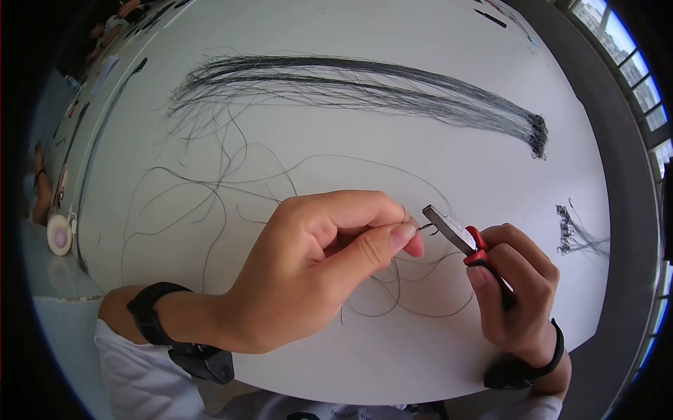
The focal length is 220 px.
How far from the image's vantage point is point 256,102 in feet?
0.61

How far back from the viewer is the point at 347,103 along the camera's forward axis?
0.19 metres

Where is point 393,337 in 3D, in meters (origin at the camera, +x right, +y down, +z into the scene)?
(0.036, 0.108, 0.159)

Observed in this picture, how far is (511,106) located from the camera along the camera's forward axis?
0.21 meters

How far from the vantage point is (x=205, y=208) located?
167 mm

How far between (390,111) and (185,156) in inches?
8.54

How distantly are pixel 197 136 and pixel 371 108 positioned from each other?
0.18 m

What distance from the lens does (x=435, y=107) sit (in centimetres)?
19.6

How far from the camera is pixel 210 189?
0.17m

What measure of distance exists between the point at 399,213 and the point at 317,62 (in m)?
0.20

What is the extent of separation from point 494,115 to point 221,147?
1.016 feet

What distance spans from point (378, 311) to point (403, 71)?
0.25 m

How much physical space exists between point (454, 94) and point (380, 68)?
0.09 metres

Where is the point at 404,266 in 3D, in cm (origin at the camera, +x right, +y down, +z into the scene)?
(4.4, 4.5, 17.0)

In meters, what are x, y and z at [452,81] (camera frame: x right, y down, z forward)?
(0.124, -0.161, 0.207)

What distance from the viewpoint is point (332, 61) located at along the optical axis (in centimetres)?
19.8

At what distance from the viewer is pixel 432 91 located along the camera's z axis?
200 mm

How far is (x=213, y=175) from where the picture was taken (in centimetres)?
17.2
